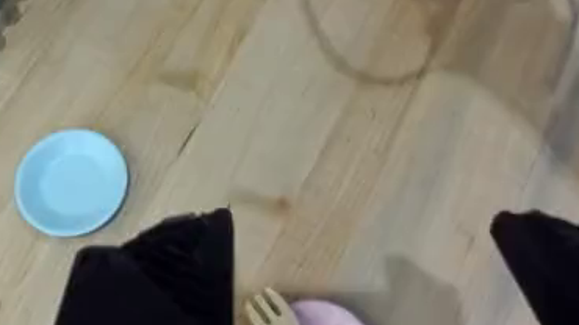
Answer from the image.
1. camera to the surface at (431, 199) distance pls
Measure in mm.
411
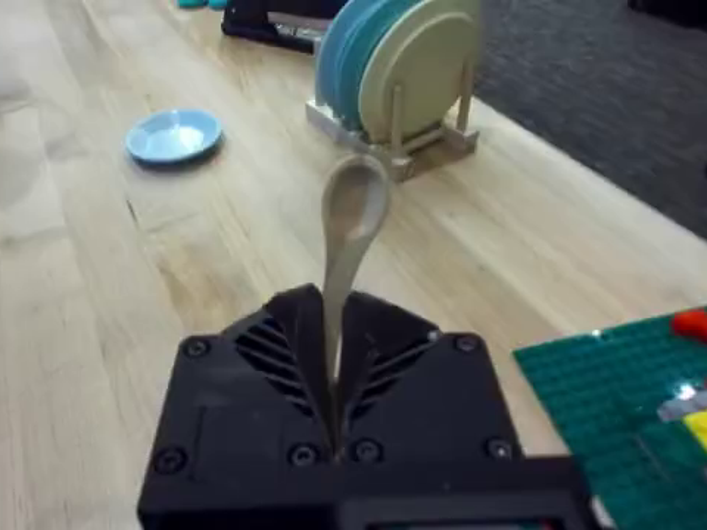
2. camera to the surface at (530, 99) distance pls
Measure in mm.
2260
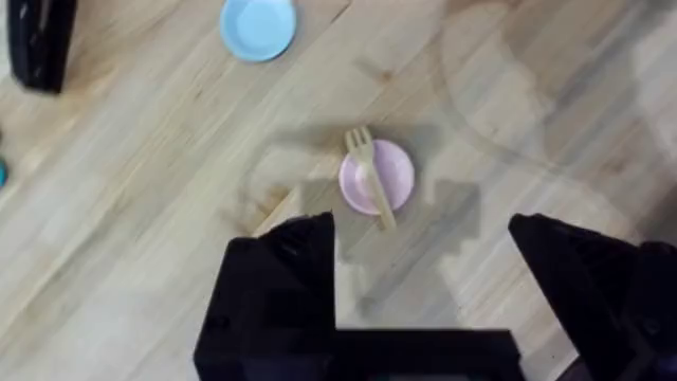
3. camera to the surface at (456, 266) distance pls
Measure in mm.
426
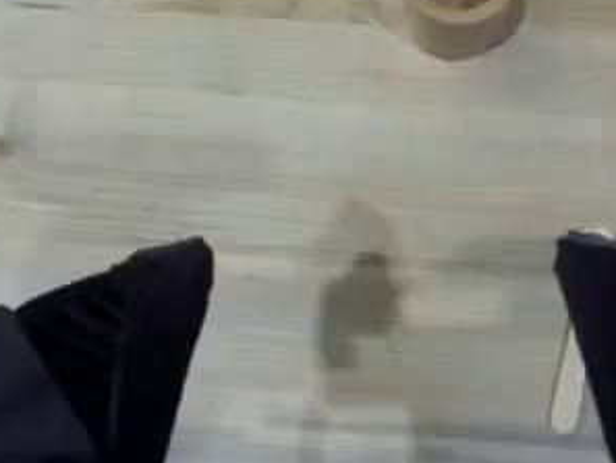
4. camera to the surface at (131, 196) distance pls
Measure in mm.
436
